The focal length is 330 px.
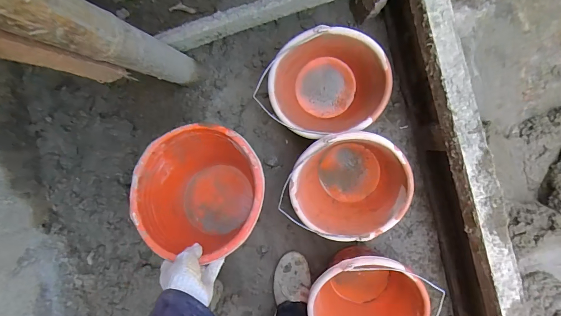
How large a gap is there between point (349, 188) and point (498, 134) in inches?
15.42

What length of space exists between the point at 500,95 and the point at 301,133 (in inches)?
21.43

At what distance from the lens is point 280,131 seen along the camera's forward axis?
33.93 inches

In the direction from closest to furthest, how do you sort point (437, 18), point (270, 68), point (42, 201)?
point (437, 18), point (270, 68), point (42, 201)

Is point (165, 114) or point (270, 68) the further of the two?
point (165, 114)

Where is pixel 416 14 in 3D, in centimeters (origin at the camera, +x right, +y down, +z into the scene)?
(25.9, -27.4, 62.0)

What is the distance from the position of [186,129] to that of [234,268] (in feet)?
1.47

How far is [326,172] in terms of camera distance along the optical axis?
0.84 m

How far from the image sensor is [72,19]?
39.1 cm

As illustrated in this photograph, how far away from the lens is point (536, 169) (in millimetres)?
821

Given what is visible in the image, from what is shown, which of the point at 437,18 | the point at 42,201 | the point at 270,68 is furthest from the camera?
the point at 42,201

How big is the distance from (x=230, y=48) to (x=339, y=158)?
40.3 cm

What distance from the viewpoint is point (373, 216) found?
78.0 cm

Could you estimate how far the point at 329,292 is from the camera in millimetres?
859

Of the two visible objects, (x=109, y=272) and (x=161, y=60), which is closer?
(x=161, y=60)

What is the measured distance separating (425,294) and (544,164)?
1.531ft

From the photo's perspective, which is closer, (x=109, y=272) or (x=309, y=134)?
(x=309, y=134)

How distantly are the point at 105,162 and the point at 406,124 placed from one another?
0.78 meters

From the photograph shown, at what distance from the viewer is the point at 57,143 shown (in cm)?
84.0

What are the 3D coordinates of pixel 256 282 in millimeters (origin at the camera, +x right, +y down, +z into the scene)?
(-66, 338, 883)

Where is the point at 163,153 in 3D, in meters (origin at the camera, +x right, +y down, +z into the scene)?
(-0.226, -0.009, 0.633)

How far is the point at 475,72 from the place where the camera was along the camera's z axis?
0.84 metres

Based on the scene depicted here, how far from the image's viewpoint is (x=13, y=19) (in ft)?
1.08
